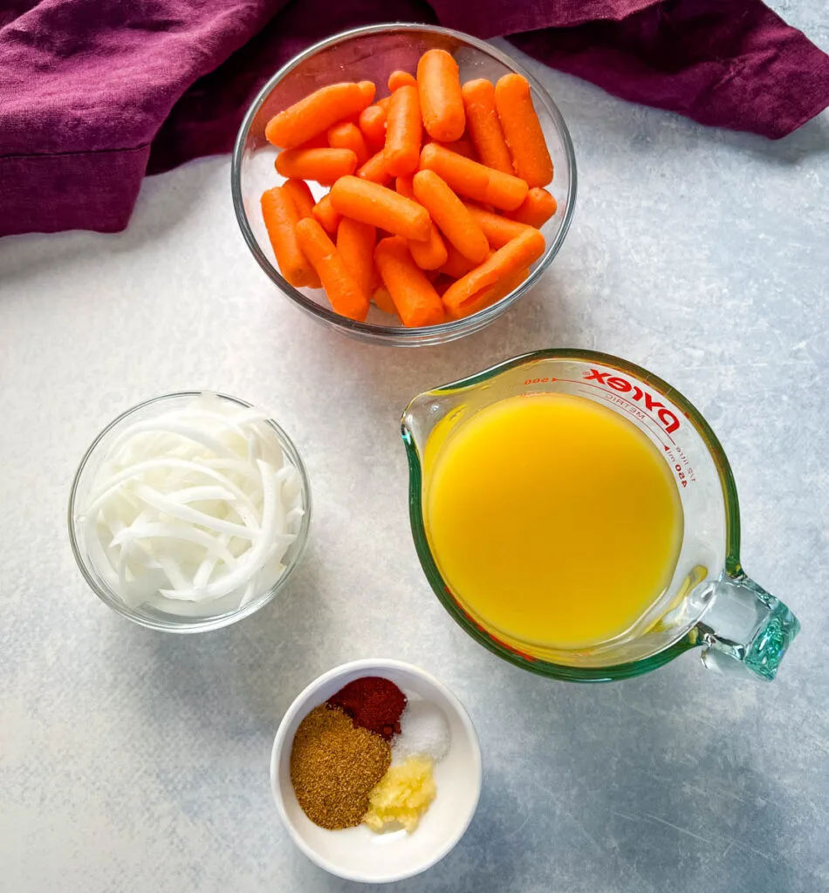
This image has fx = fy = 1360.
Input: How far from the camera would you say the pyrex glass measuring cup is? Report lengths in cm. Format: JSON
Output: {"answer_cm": 52.7}
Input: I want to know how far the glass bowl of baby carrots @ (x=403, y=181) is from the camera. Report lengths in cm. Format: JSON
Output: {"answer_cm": 56.6}
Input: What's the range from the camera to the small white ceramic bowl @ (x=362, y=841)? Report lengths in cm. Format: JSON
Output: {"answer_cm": 55.4}
